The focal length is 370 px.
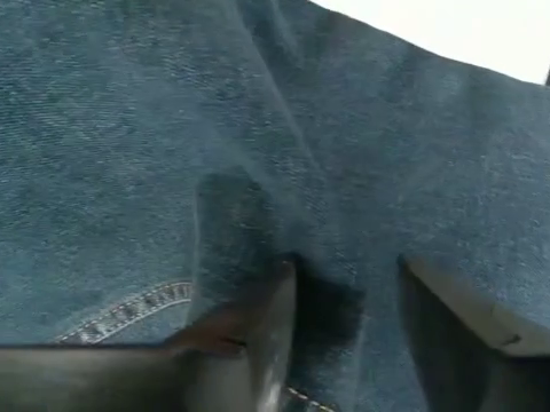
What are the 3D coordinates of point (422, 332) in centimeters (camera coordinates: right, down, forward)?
(3.7, 3.2, 9.0)

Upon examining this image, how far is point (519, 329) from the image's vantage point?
0.197 feet

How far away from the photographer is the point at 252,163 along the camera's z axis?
10.4cm

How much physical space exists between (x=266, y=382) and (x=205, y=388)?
38mm

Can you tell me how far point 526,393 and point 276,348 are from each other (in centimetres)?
5.1

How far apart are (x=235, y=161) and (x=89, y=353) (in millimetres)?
73

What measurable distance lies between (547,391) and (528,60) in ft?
0.61

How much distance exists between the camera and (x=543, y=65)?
0.17m

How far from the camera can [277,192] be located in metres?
0.10

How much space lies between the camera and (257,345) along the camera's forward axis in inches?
2.96

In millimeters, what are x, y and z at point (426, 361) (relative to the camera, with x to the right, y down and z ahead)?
(38, 39, 88)

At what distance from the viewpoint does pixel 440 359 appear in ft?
0.26

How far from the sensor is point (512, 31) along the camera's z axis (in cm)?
17.2

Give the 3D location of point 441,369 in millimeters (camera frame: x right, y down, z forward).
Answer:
(37, 36, 79)

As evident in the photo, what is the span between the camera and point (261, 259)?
10.6 cm

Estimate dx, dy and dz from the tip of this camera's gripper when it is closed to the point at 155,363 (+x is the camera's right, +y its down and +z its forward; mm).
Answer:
(-33, -3, -69)

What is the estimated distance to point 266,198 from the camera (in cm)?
10.4

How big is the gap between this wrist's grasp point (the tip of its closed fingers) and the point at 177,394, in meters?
0.07
